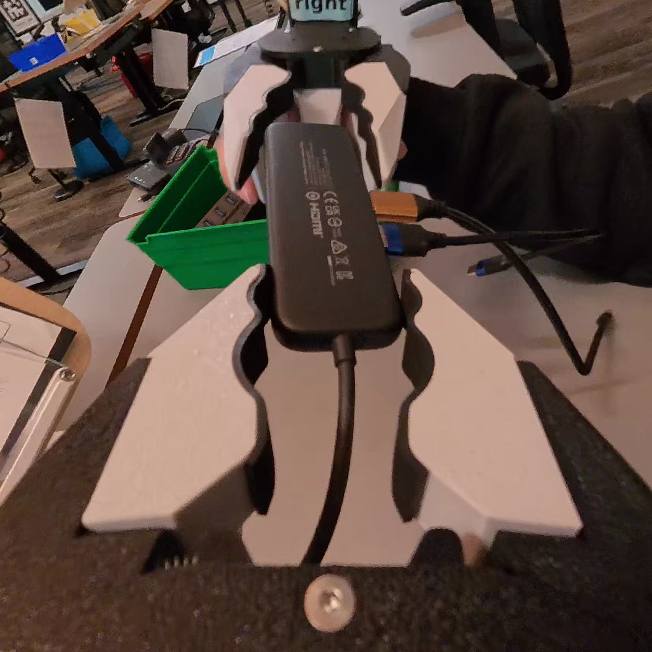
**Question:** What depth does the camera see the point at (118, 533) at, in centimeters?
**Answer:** 6.3 centimeters.

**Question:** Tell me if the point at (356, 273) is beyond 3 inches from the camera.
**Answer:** Yes.

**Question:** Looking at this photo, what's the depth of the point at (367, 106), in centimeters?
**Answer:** 19.7 centimeters.

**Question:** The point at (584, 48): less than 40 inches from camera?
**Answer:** No.

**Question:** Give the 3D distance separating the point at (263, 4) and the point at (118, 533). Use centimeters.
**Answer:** 621.8 centimeters.

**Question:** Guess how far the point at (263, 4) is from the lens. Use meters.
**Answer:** 4.885 meters.

